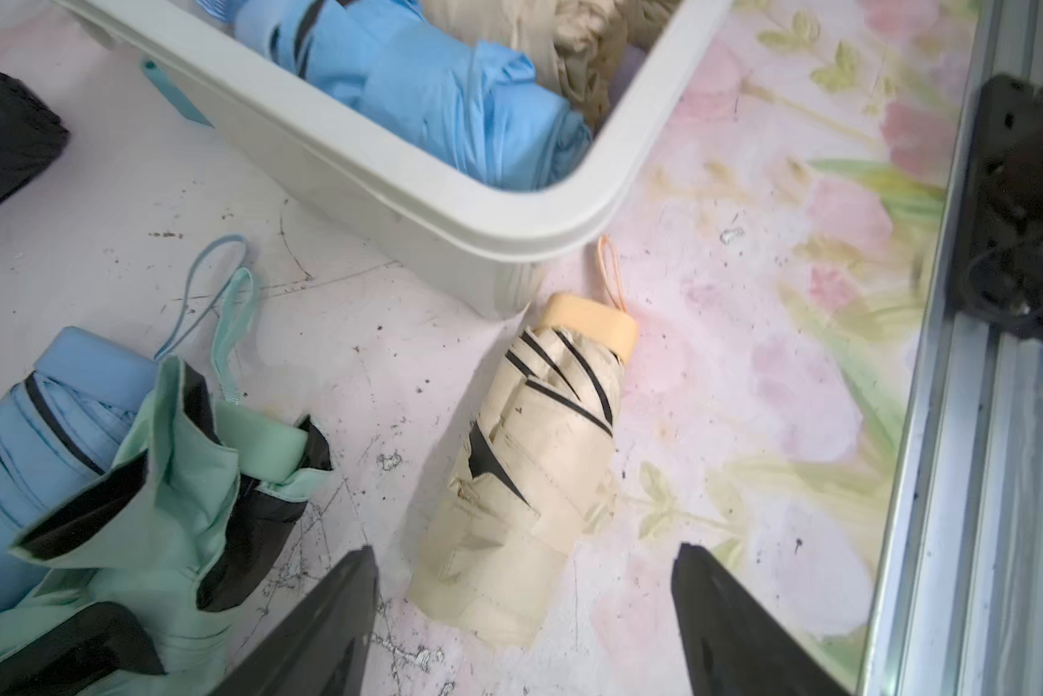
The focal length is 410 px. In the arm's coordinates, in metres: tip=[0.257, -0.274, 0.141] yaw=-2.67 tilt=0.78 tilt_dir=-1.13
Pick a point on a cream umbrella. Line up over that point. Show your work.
Cream umbrella: pixel (537, 453)
Spot straight below the gripper: (521, 532)
Offset right in the image ≈ 0.007 m
Offset up in the image ≈ 0.031 m
Image right, in the arm's axes = (cos(yaw), sin(yaw)) = (cos(-2.67), sin(-2.67)) = (-0.891, -0.454)
Image up, in the arm's axes = (-sin(yaw), cos(yaw)) = (0.454, -0.891)
Move = offset right × image right + offset up × image up = 0.007 × (-0.891, -0.454) + 0.031 × (0.454, -0.891) = (0.008, -0.031) m
New position = tip + move = (0.257, -0.274) + (0.008, -0.031) = (0.265, -0.305) m
Distance to move = √(0.008² + (-0.031)²) = 0.032 m
Lined up already (within 0.02 m)? 0.032 ≥ 0.02, so no
